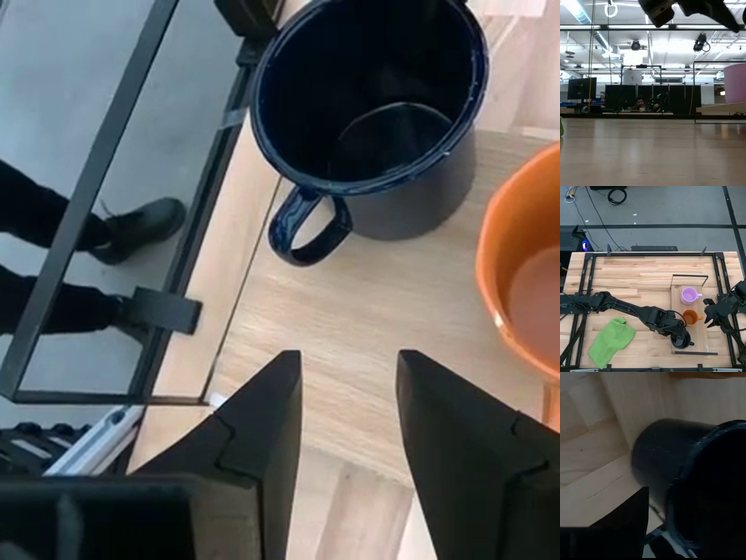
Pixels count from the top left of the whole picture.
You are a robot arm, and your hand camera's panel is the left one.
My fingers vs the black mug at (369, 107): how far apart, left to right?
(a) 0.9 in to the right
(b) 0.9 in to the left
a
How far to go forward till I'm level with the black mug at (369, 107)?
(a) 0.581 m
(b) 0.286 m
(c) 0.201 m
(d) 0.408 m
c
